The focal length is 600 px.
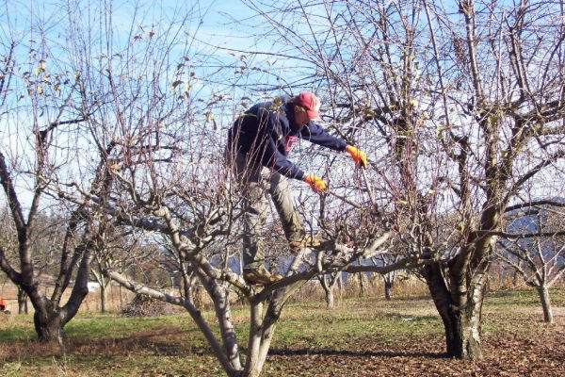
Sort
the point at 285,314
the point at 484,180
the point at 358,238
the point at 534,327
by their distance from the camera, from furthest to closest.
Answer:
the point at 285,314 → the point at 534,327 → the point at 484,180 → the point at 358,238

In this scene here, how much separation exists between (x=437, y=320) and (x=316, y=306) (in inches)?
311

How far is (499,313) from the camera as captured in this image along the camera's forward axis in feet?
47.2

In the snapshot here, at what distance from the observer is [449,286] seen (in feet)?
25.5

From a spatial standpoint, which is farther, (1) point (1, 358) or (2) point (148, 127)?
(1) point (1, 358)

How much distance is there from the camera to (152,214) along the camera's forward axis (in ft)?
14.6

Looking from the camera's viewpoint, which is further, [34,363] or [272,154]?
[34,363]

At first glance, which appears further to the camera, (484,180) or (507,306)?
(507,306)

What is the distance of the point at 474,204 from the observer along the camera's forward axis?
5.05 meters

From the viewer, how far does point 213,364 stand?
835cm

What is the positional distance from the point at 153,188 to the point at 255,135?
0.90 m

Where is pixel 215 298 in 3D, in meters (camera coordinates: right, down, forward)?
(-0.59, 0.96, 5.23)

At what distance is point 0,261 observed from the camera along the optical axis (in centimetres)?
962

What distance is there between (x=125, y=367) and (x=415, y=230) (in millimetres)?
5243

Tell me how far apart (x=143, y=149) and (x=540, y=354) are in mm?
6502

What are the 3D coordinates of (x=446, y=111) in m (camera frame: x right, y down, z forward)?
(1.40, -0.65, 5.10)

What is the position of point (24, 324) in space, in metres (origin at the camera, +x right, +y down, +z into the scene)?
(-6.32, 3.34, 14.69)

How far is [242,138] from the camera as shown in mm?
4520

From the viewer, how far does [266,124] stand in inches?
172

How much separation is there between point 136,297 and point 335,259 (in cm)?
1745

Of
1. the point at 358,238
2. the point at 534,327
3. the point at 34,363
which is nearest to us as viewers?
the point at 358,238

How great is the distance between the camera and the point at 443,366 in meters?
7.48

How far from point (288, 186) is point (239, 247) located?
3.64 ft
